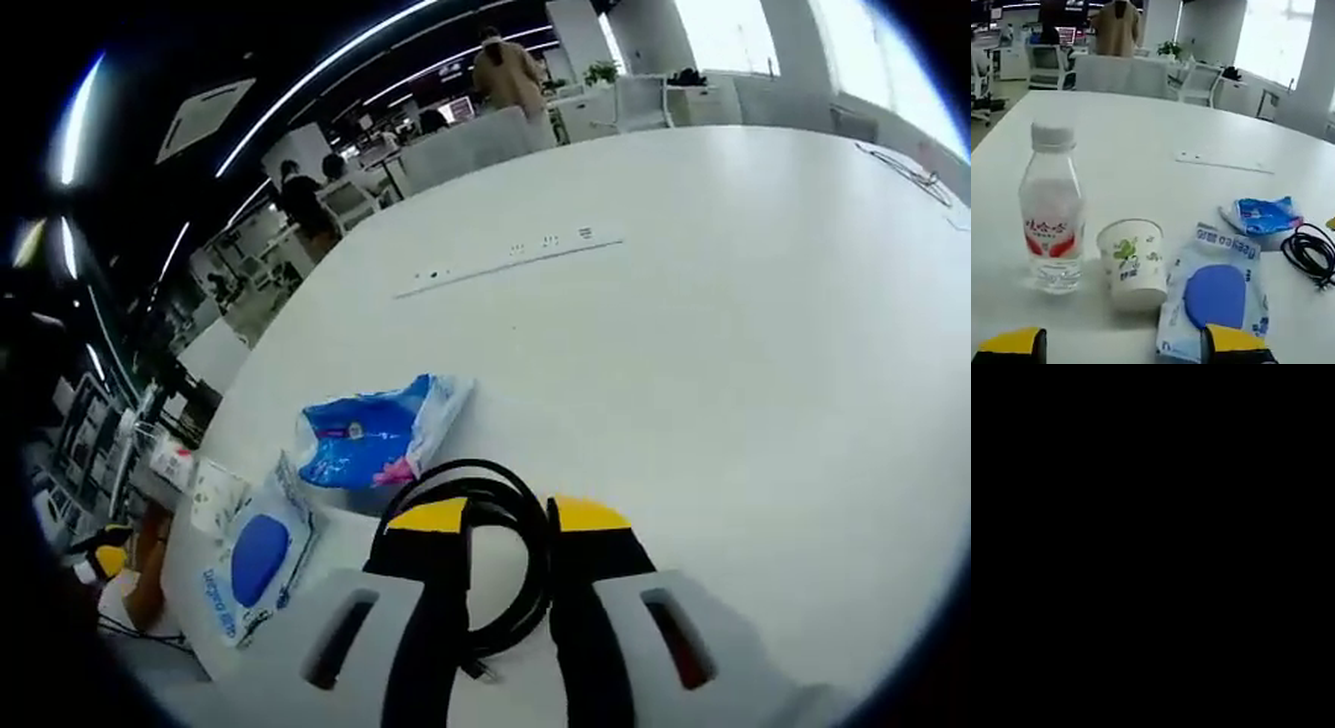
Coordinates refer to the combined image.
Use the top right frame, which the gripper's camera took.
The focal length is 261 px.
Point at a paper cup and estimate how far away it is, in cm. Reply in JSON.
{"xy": [1133, 263], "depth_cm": 23.6}
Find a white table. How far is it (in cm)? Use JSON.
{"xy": [1117, 145], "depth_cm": 57.1}
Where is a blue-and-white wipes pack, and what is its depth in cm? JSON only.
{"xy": [1212, 299], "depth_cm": 26.3}
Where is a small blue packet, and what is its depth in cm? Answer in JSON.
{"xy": [1261, 215], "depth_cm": 37.3}
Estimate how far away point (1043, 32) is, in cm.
208.1
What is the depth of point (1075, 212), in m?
0.197
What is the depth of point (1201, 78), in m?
2.230
